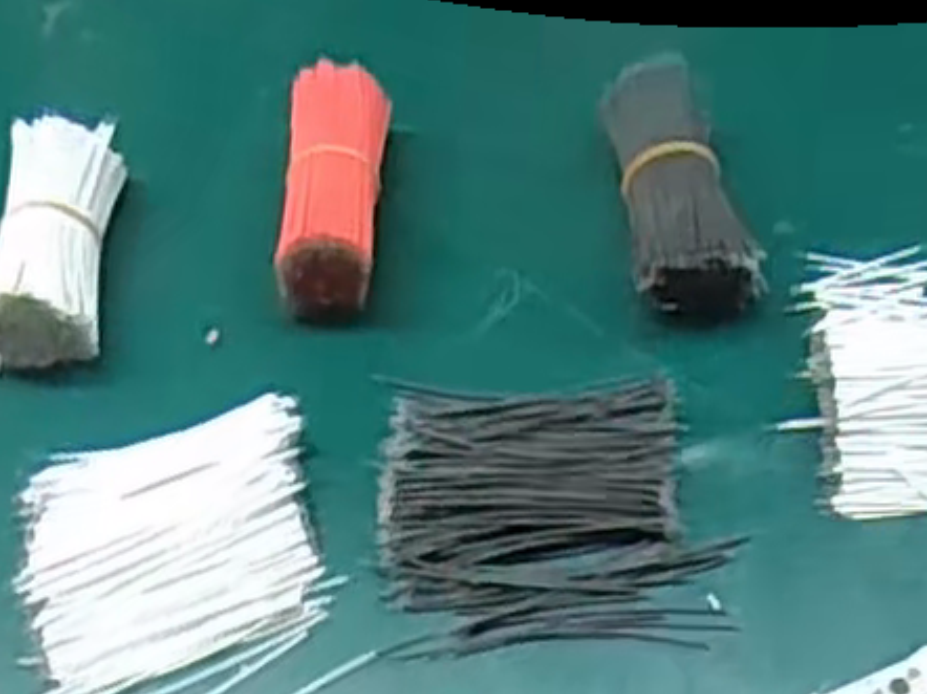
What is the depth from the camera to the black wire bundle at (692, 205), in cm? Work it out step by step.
Edges: (624, 67), (724, 321)
Real size across the view ≈ 9.1 cm
Size in the image = √((724 − 624)² + (321 − 67)²) = 273 px
Focal length ≈ 1480 px
Depth = focal length × real size / size in the image = 1480 × 9.1 / 273 = 49.3 cm
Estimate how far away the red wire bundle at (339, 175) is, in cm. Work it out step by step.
Edges: (345, 63), (318, 323)
Real size across the view ≈ 9.0 cm
Size in the image = √((345 − 318)² + (323 − 63)²) = 261 px
Depth = focal length × real size / size in the image = 1480 × 9.0 / 261 = 51.0 cm
